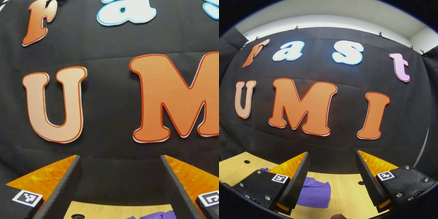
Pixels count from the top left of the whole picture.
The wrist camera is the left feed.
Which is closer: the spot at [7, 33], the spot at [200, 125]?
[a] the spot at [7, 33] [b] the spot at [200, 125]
b

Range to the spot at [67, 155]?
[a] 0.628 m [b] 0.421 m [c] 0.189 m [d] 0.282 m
a

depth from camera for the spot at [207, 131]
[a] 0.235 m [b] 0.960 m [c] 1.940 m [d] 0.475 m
d

